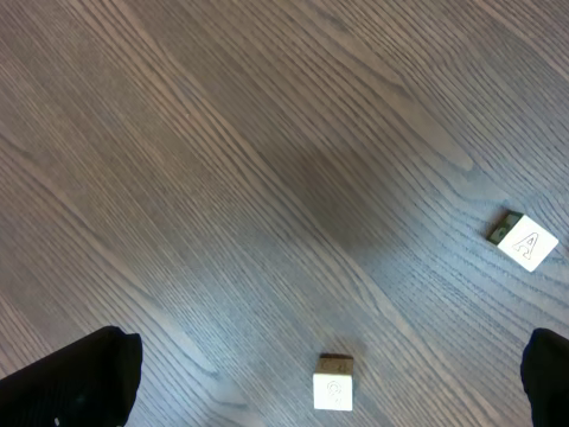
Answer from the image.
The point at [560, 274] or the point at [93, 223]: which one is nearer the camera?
the point at [560, 274]
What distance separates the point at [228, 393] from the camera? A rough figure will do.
35 cm
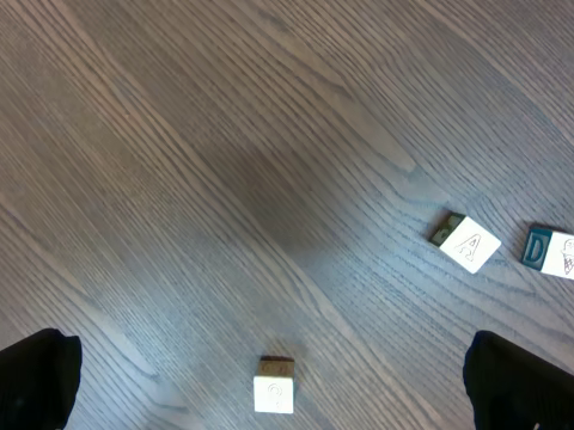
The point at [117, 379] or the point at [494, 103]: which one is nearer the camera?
the point at [494, 103]
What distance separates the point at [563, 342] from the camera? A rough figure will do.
31 cm
